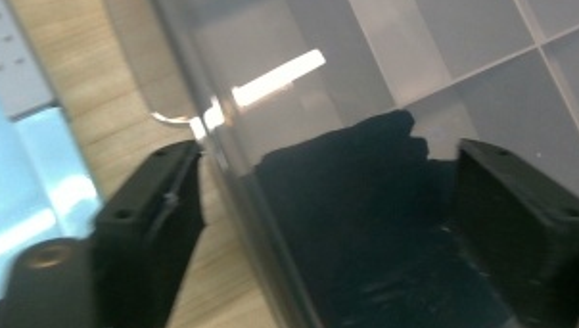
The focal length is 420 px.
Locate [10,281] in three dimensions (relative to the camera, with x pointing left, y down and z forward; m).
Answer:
(0.040, 0.017, 0.060)

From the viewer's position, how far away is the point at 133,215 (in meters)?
0.069

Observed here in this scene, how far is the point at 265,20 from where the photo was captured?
19.0 cm

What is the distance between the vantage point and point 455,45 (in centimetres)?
20.7

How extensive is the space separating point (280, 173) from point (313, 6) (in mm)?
104

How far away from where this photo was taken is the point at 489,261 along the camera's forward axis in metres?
0.085

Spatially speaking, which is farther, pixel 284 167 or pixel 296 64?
pixel 296 64

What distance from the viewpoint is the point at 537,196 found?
2.90 inches

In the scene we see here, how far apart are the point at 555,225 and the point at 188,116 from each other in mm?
146

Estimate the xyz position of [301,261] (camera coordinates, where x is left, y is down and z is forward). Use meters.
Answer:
(-0.004, 0.029, 0.124)

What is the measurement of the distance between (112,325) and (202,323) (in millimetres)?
110

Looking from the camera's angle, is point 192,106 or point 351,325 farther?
point 192,106

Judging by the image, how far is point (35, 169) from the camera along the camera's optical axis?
3.68 inches

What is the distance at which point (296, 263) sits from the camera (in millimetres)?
124

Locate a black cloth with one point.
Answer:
(380, 229)

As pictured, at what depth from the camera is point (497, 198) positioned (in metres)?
0.081

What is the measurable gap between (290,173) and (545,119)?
0.163 m

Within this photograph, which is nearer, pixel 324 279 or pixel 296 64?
pixel 324 279
